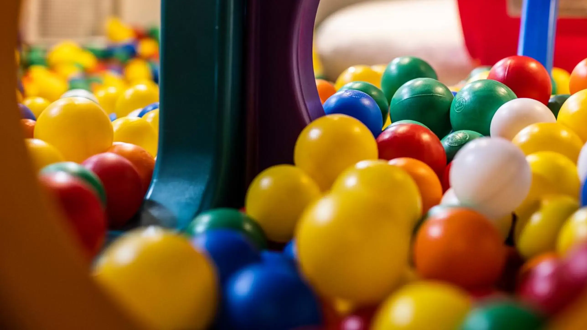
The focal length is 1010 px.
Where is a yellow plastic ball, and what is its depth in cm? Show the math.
Pixel: (352, 248)
Edge pixels: (301, 216), (401, 279)
Apparent span = sqrt((401 - 301)^2 + (279 - 216)^2) = 118 px
Actual span: about 7.6 cm
Distance = focal length * actual span / apparent span = 1010 * 7.6 / 118 = 65.1 cm
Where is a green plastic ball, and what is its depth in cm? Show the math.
Pixel: (228, 223)
Edge pixels: (193, 219), (265, 233)
Apparent span = sqrt((265 - 193)^2 + (233 - 219)^2) = 73 px
Actual span: about 5.4 cm
Distance = focal length * actual span / apparent span = 1010 * 5.4 / 73 = 74.7 cm
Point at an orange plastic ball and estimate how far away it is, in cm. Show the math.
Pixel: (459, 248)
Edge pixels: (414, 241), (505, 257)
Apparent span = sqrt((505 - 414)^2 + (257 - 241)^2) = 92 px
Actual span: about 6.2 cm
Distance = focal length * actual span / apparent span = 1010 * 6.2 / 92 = 68.1 cm
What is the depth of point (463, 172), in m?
0.76
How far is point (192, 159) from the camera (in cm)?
87.8
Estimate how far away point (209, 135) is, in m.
0.88
